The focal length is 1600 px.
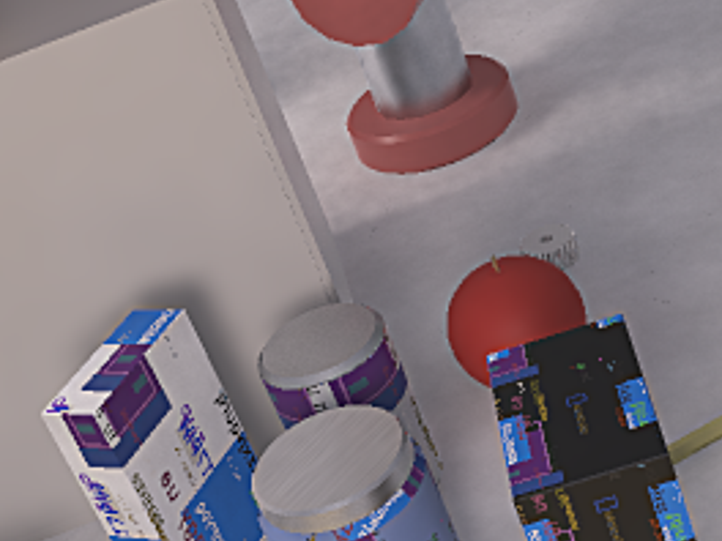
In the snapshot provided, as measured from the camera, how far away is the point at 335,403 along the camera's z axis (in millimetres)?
853

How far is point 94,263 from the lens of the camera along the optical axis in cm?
92.2

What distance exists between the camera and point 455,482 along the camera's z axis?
911 millimetres

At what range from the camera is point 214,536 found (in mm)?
873

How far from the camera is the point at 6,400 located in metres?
0.955
